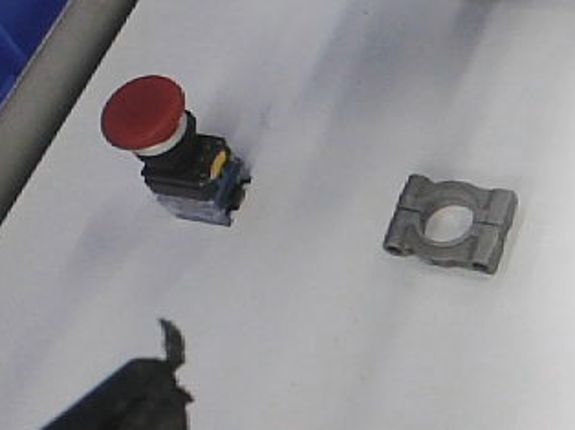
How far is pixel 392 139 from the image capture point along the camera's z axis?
43.9cm

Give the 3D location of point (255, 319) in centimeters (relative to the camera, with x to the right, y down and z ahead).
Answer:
(-1.4, 4.7, 41.4)

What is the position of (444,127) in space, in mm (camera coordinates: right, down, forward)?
(76, -43, 431)

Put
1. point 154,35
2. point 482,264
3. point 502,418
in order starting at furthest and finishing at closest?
1. point 154,35
2. point 482,264
3. point 502,418

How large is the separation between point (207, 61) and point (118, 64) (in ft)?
0.189

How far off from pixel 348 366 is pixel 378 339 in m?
0.017

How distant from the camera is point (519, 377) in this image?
35.5cm

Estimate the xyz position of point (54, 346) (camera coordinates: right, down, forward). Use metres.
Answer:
(-0.109, 0.063, 0.448)

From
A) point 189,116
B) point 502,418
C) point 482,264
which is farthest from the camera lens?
point 189,116

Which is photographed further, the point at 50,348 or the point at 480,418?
the point at 50,348

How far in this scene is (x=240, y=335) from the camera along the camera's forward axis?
41.3 cm

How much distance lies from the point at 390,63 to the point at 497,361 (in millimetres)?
176

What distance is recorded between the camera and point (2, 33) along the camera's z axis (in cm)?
49.1

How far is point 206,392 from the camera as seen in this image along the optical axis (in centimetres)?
40.5

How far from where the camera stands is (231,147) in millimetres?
473

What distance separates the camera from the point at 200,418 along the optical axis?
400mm

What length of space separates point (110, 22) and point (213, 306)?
0.704ft

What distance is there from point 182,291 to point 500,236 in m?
0.155

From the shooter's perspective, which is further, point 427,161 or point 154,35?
point 154,35

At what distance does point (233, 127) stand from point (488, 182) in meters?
0.144

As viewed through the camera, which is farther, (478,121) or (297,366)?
(478,121)

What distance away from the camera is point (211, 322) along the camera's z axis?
422mm

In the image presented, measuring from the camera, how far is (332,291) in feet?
1.335
